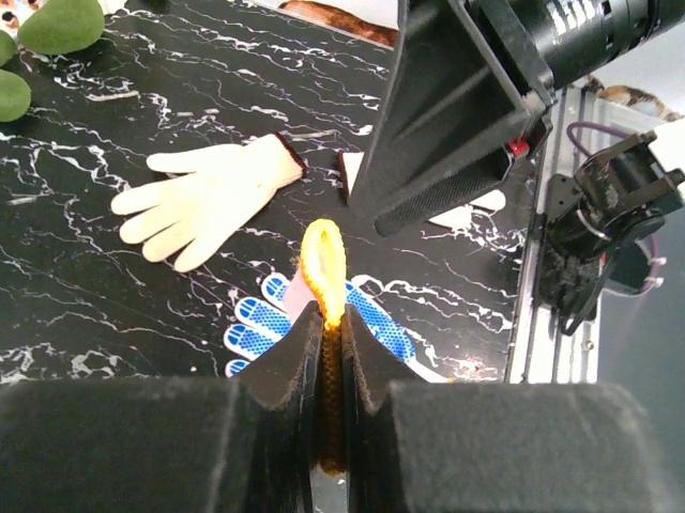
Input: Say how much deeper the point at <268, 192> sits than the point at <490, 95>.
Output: roughly 0.32 metres
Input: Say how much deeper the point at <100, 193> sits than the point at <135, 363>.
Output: roughly 0.08 metres
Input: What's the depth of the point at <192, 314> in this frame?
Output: roughly 0.42 metres
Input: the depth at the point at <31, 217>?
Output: roughly 0.44 metres
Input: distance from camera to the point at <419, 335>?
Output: roughly 0.44 metres
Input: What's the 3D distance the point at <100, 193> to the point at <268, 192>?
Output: roughly 0.19 metres
